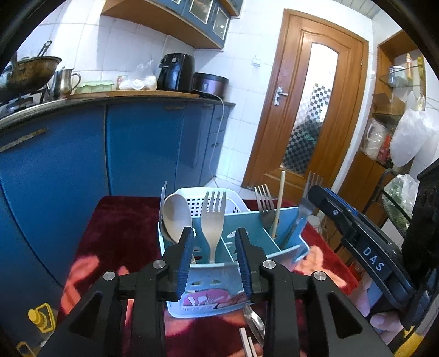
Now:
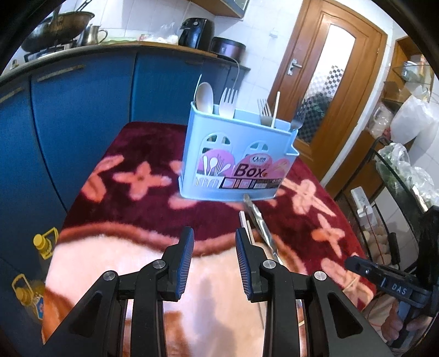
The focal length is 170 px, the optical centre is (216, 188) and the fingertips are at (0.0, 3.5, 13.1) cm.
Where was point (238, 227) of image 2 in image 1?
[239, 347]
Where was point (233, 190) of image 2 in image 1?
[231, 305]
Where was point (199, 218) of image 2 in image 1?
[194, 347]
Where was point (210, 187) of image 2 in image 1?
[202, 310]
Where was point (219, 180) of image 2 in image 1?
[212, 305]
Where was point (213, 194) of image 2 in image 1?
[207, 312]
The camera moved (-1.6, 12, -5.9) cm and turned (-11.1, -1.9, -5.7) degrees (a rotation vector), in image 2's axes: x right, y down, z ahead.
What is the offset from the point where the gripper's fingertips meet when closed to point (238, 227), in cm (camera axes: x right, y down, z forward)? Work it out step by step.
Same point in image 1: (239, 347)
Lens distortion: too large to triangulate
Depth ≈ 24.6 cm
Right of the camera ≈ 3.3 cm
Down from the camera ≈ 5.9 cm
Offset = (right, down, depth) − fingertips = (3.3, 5.9, 24.6) − (0.0, 3.5, 13.1) = (3.3, 2.4, 11.5) cm
Would the fingertips close on that exact spot? no
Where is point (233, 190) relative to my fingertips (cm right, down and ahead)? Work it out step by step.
Same point in image 1: (231, 305)
Lens distortion: too large to triangulate
Depth ≈ 27.7 cm
Right of the camera = (x − centre x) × depth ÷ focal length = (233 − 216) × 27.7 ÷ 170 = 2.8 cm
Down from the camera = (y − centre y) × depth ÷ focal length = (190 − 188) × 27.7 ÷ 170 = 0.3 cm
Offset = (right, down, depth) − fingertips = (2.8, 0.3, 27.7) − (0.0, 3.5, 13.1) = (2.8, -3.2, 14.6) cm
Would the fingertips close on that exact spot? no
